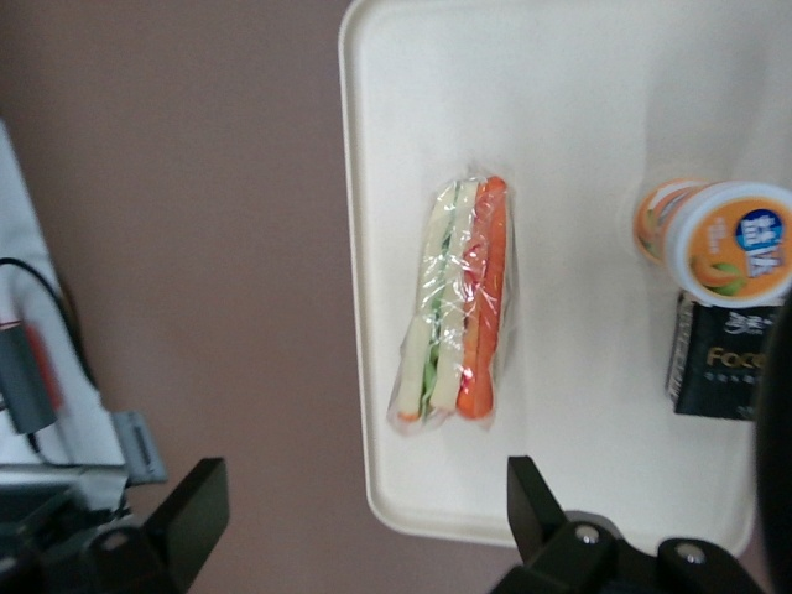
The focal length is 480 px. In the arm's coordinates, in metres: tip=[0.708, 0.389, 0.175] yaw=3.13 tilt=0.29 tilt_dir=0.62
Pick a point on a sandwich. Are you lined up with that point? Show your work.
Sandwich: at (457, 305)
Going straight down, the gripper lands at: (429, 341)
Error right in the image ≈ 0.014 m
Error up in the image ≈ 0.017 m
Image right, in the arm's axes = (cos(yaw), sin(yaw)) = (cos(3.13), sin(3.13)) = (-1.000, 0.012)
Image up, in the arm's axes = (-sin(yaw), cos(yaw)) = (-0.012, -1.000)
Move = error right · image right + error up · image up = 0.014 · (-1.000, 0.012) + 0.017 · (-0.012, -1.000) = (-0.014, -0.017) m
New position = tip + move = (0.708, 0.389) + (-0.014, -0.017) = (0.694, 0.372) m
Distance to move = √((-0.014)² + (-0.017)²) = 0.022 m
Lined up (within 0.02 m)? 0.022 ≥ 0.02, so no
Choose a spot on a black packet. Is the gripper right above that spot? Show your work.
Black packet: at (724, 360)
Going straight down, the gripper lands at: (429, 341)
Error right in the image ≈ 0.160 m
Error up in the image ≈ -0.020 m
Image right, in the arm's axes = (cos(yaw), sin(yaw)) = (cos(3.13), sin(3.13)) = (-1.000, 0.012)
Image up, in the arm's axes = (-sin(yaw), cos(yaw)) = (-0.012, -1.000)
Move = error right · image right + error up · image up = 0.160 · (-1.000, 0.012) + (-0.020) · (-0.012, -1.000) = (-0.160, 0.022) m
New position = tip + move = (0.708, 0.389) + (-0.160, 0.022) = (0.548, 0.411) m
Distance to move = √((-0.160)² + 0.022²) = 0.162 m
Lined up (within 0.02 m)? 0.162 ≥ 0.02, so no
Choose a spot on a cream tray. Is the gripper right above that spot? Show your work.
Cream tray: at (582, 149)
Going straight down, the gripper lands at: (429, 341)
Error right in the image ≈ 0.078 m
Error up in the image ≈ 0.095 m
Image right, in the arm's axes = (cos(yaw), sin(yaw)) = (cos(3.13), sin(3.13)) = (-1.000, 0.012)
Image up, in the arm's axes = (-sin(yaw), cos(yaw)) = (-0.012, -1.000)
Move = error right · image right + error up · image up = 0.078 · (-1.000, 0.012) + 0.095 · (-0.012, -1.000) = (-0.079, -0.094) m
New position = tip + move = (0.708, 0.389) + (-0.079, -0.094) = (0.629, 0.295) m
Distance to move = √((-0.079)² + (-0.094)²) = 0.123 m
Lined up (within 0.02 m)? 0.123 ≥ 0.02, so no
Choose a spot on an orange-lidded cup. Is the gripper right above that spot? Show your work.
Orange-lidded cup: at (730, 240)
Going straight down, the gripper lands at: (429, 341)
Error right in the image ≈ 0.131 m
Error up in the image ≈ 0.058 m
Image right, in the arm's axes = (cos(yaw), sin(yaw)) = (cos(3.13), sin(3.13)) = (-1.000, 0.012)
Image up, in the arm's axes = (-sin(yaw), cos(yaw)) = (-0.012, -1.000)
Move = error right · image right + error up · image up = 0.131 · (-1.000, 0.012) + 0.058 · (-0.012, -1.000) = (-0.132, -0.056) m
New position = tip + move = (0.708, 0.389) + (-0.132, -0.056) = (0.576, 0.333) m
Distance to move = √((-0.132)² + (-0.056)²) = 0.143 m
Lined up (within 0.02 m)? 0.143 ≥ 0.02, so no
